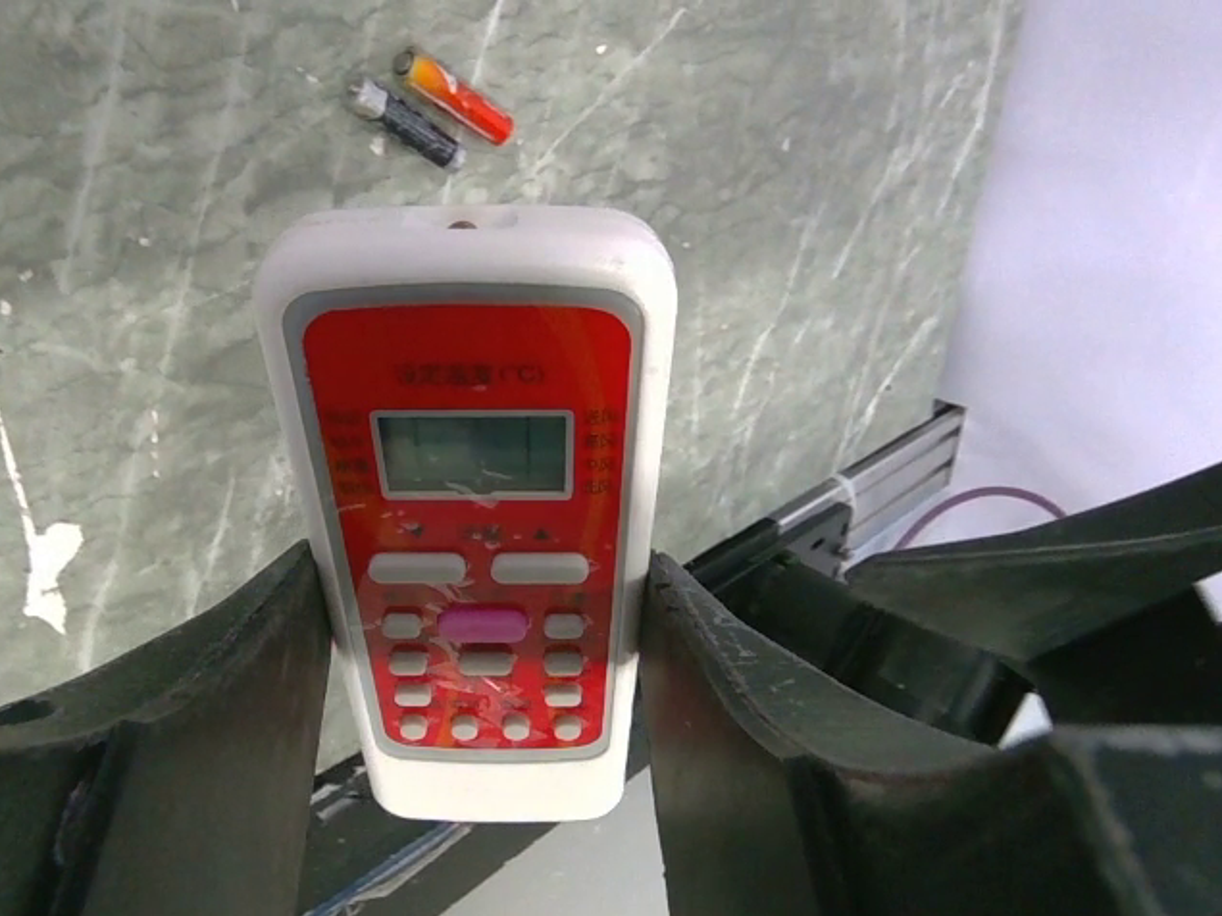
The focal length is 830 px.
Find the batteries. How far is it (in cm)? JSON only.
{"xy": [457, 97], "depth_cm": 24.9}
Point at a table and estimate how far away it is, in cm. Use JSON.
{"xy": [2, 287], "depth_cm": 19.4}
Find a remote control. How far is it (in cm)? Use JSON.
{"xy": [468, 368], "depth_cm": 10.6}
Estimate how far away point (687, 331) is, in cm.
38.5
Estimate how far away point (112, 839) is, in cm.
6.3
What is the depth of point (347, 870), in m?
0.347
